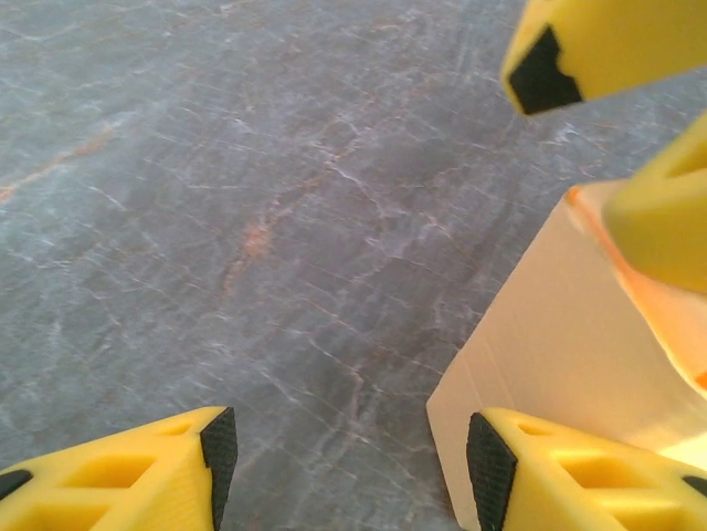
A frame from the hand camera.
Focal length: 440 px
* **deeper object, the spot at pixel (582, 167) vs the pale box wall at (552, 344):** the spot at pixel (582, 167)
